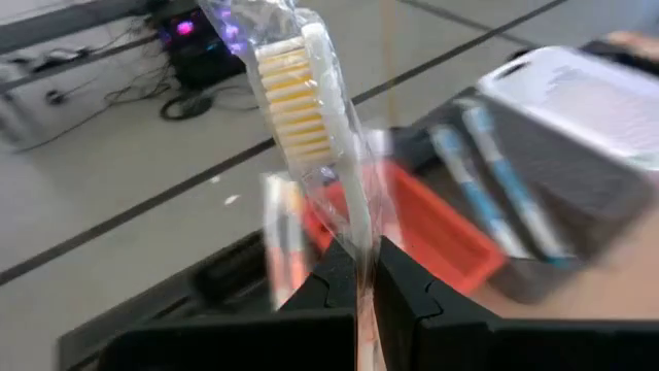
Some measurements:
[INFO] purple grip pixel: purple grip not found
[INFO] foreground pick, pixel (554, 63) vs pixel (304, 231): pixel (304, 231)
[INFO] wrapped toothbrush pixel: (308, 134)
